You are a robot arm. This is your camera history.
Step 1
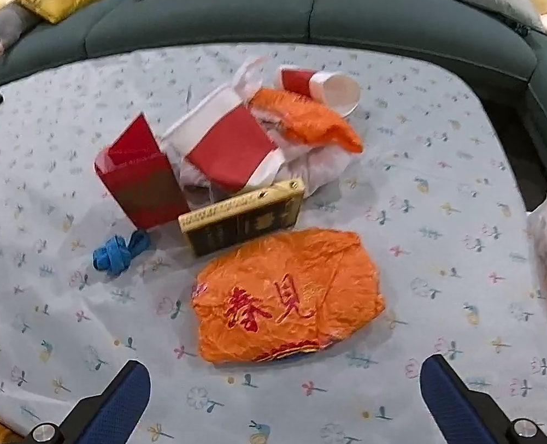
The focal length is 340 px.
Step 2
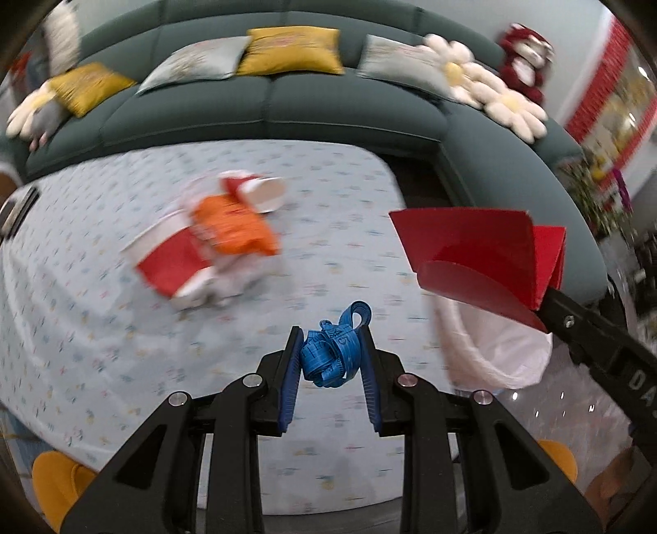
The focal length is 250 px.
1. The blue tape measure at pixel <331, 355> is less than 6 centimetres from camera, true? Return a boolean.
False
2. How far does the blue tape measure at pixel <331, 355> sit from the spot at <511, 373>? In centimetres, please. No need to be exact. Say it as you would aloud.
Thirty-five centimetres.
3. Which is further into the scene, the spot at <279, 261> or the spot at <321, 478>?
The spot at <279, 261>.
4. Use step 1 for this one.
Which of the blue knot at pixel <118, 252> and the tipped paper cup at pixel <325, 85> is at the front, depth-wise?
The blue knot.
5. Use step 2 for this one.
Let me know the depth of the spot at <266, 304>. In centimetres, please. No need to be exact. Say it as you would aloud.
Twenty-eight centimetres.
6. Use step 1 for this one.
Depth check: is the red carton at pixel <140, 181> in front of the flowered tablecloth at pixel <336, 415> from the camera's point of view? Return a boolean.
False
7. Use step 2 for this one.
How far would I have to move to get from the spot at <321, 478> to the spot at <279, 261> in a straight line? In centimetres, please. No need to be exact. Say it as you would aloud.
Twenty-six centimetres.
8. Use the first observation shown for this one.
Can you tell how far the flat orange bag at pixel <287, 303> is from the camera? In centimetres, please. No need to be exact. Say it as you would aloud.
Twenty-three centimetres.
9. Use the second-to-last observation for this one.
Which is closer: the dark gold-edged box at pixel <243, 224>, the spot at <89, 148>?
The dark gold-edged box at pixel <243, 224>.
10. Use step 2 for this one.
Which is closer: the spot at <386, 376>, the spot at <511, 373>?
The spot at <386, 376>.
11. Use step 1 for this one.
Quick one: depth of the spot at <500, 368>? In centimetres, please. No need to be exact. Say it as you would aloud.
Twenty centimetres.
